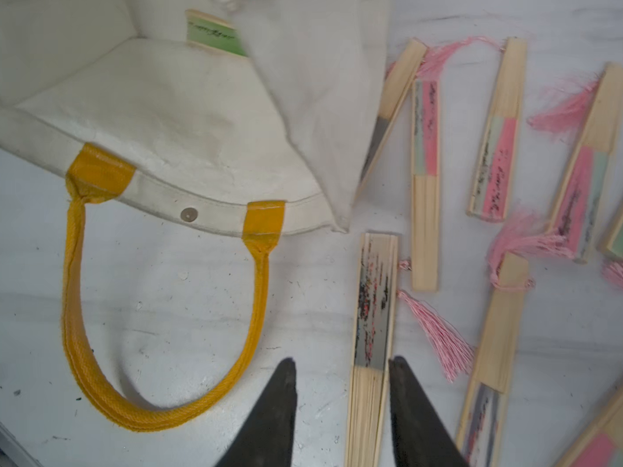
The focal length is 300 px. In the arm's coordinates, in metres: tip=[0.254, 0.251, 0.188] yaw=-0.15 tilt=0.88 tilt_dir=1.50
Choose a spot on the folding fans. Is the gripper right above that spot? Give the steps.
Folding fans: at (373, 306)
Going straight down, the gripper lands at: (364, 354)
Offset right in the image ≈ 0.009 m
Offset up in the image ≈ 0.036 m
Image right, in the arm's axes = (cos(yaw), sin(yaw)) = (cos(-0.15), sin(-0.15)) = (0.989, -0.149)
Image up, in the arm's axes = (-sin(yaw), cos(yaw)) = (0.149, 0.989)
Move = offset right × image right + offset up × image up = 0.009 × (0.989, -0.149) + 0.036 × (0.149, 0.989) = (0.014, 0.034) m
Goal = tip + move = (0.254, 0.251) + (0.014, 0.034) = (0.268, 0.285) m
Length of the move = √(0.014² + 0.034²) = 0.037 m
Lined up (within 0.02 m)? 0.037 ≥ 0.02, so no
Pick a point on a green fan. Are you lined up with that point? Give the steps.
Green fan: at (212, 34)
Going straight down, the gripper lands at: (364, 354)
Offset right in the image ≈ -0.157 m
Offset up in the image ≈ 0.294 m
Image right, in the arm's axes = (cos(yaw), sin(yaw)) = (cos(-0.15), sin(-0.15)) = (0.989, -0.149)
Image up, in the arm's axes = (-sin(yaw), cos(yaw)) = (0.149, 0.989)
Move = offset right × image right + offset up × image up = -0.157 × (0.989, -0.149) + 0.294 × (0.149, 0.989) = (-0.111, 0.314) m
Goal = tip + move = (0.254, 0.251) + (-0.111, 0.314) = (0.143, 0.565) m
Length of the move = √((-0.111)² + 0.314²) = 0.333 m
Lined up (within 0.02 m)? 0.333 ≥ 0.02, so no
